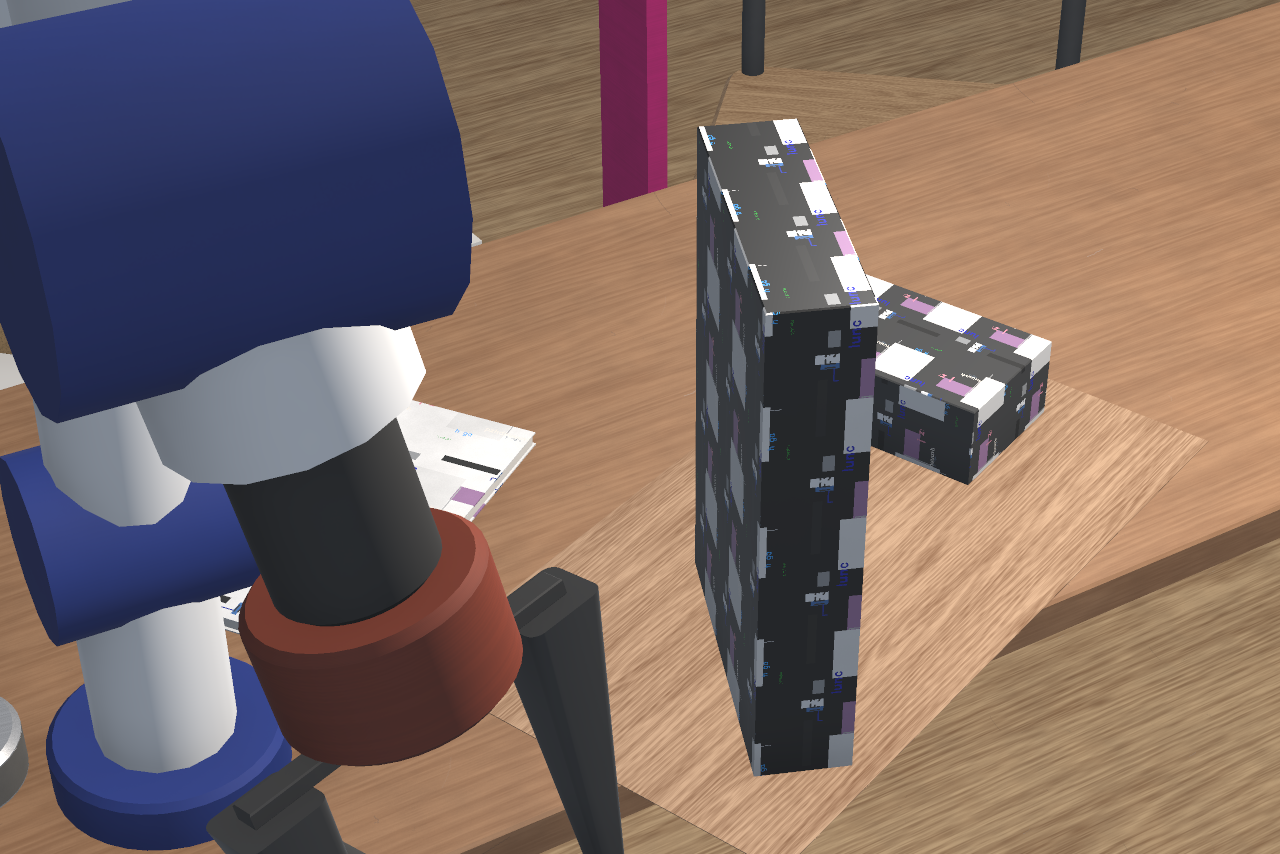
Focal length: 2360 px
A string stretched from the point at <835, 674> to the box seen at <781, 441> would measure 0.16 metres.
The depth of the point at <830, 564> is 1.24 metres.
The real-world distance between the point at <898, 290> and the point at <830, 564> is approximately 0.43 metres.
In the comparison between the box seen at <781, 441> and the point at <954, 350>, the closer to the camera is the box seen at <781, 441>.
